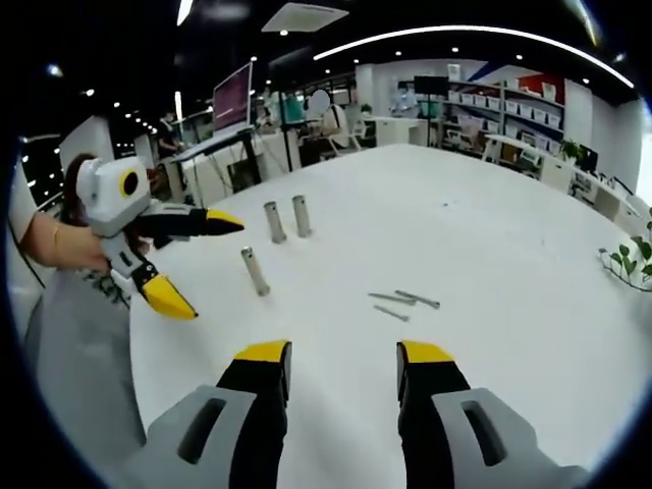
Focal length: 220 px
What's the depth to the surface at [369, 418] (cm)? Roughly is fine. 13 cm
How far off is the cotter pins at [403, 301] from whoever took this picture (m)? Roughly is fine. 0.22 m
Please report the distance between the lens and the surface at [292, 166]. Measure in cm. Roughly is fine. 214 cm
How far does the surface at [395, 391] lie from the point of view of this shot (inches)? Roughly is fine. 6 in
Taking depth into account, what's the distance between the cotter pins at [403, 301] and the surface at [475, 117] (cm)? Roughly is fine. 532 cm
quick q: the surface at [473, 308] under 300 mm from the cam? yes
